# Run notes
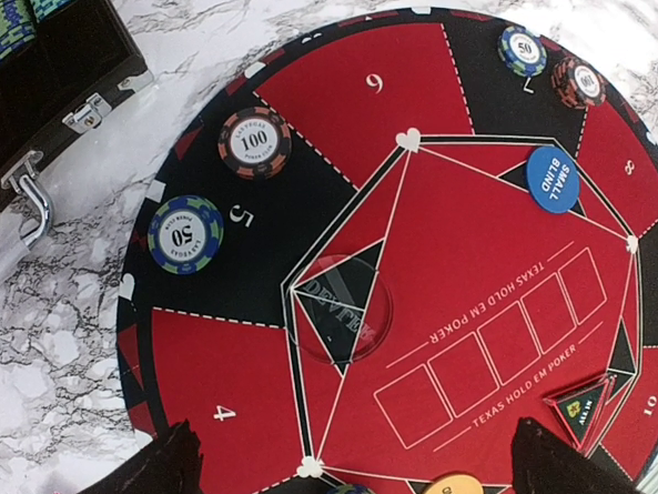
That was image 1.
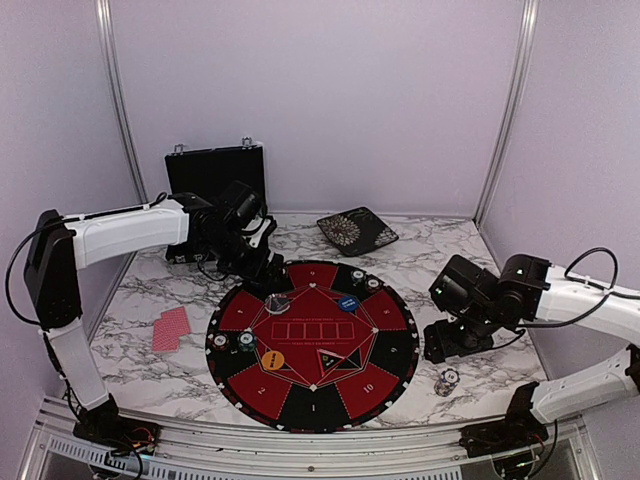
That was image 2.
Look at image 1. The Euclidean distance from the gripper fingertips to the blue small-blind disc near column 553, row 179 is 222 millimeters.
